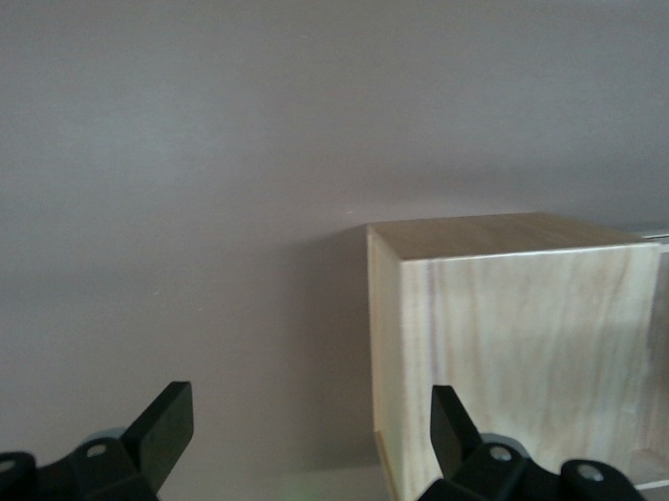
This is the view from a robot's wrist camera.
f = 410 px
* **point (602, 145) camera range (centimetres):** 57.8
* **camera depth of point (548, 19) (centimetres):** 53.6
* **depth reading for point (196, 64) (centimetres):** 51.8
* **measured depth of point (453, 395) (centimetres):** 14.0
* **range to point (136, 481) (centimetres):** 9.2
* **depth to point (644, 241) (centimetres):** 39.8
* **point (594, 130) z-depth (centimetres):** 57.3
